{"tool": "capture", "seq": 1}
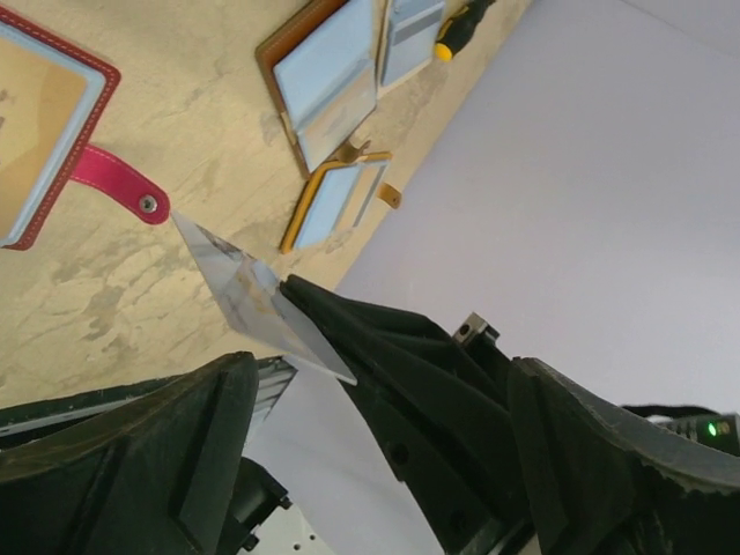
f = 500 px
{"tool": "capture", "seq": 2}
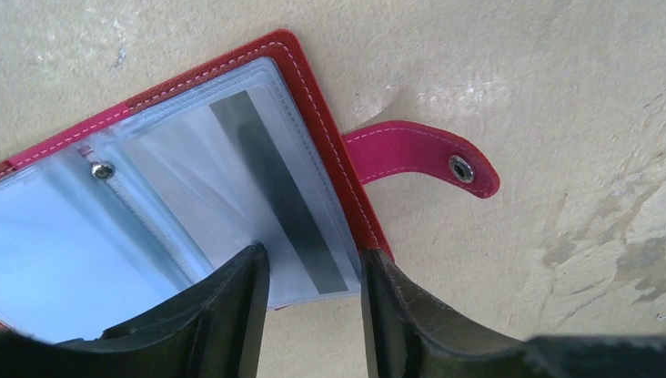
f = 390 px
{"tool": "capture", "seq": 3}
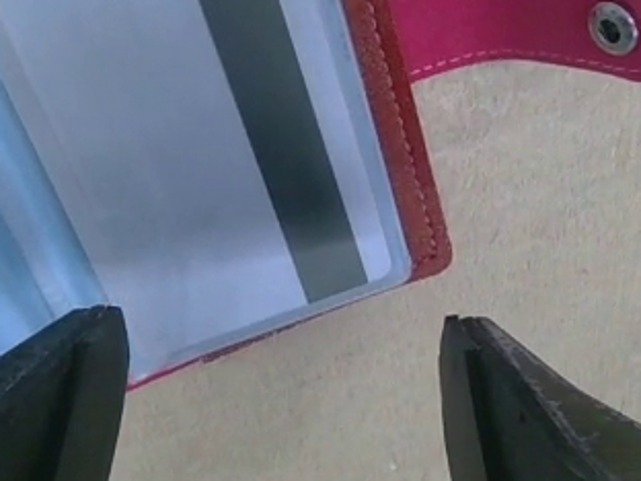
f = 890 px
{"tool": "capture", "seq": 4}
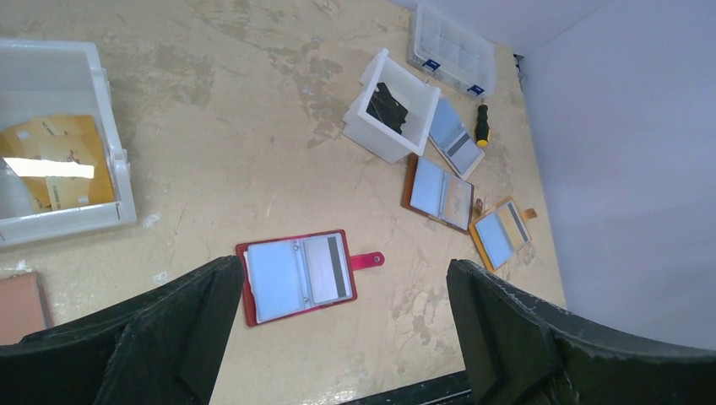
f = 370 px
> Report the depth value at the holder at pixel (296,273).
The depth at the holder at pixel (296,273) is 49.0 cm.
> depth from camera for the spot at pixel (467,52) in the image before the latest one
The camera is separated from the spot at pixel (467,52) in the image before the latest one by 17.0 cm.
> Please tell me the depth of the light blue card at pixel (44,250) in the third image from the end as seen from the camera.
The distance from the camera to the light blue card at pixel (44,250) in the third image from the end is 14.5 cm.
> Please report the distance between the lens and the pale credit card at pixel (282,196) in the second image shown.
The depth of the pale credit card at pixel (282,196) in the second image shown is 14.2 cm.
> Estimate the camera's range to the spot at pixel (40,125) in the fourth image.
The range from the camera to the spot at pixel (40,125) in the fourth image is 38.6 cm.
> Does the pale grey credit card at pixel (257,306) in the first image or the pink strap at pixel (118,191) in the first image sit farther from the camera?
Looking at the pale grey credit card at pixel (257,306) in the first image and the pink strap at pixel (118,191) in the first image, the one further back is the pink strap.
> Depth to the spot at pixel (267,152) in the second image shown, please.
In camera coordinates, the spot at pixel (267,152) in the second image shown has a depth of 13.3 cm.
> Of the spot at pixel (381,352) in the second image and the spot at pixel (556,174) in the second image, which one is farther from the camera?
Comparing how far the spot at pixel (556,174) in the second image and the spot at pixel (381,352) in the second image are from the camera, the farther is the spot at pixel (556,174) in the second image.
